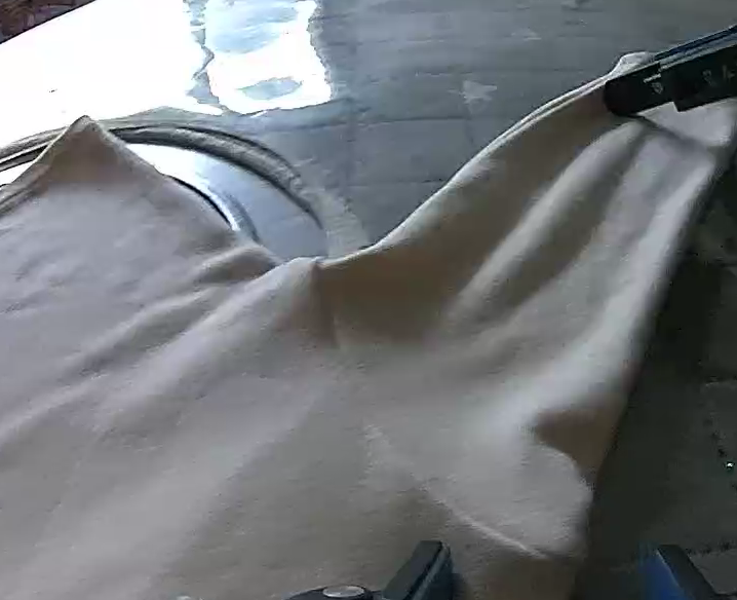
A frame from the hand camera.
- From where this photo was taken, how far away is the spot at pixel [197, 292]?
- 262 millimetres
- Tell me how far into the scene the spot at pixel [226, 79] sits, measured from the camera.
- 408 millimetres
- Depth estimate for the spot at pixel [82, 66], please.
- 461 millimetres
- What's the 3D distance the spot at pixel [121, 92] to the spot at pixel [82, 66]?
- 74 millimetres
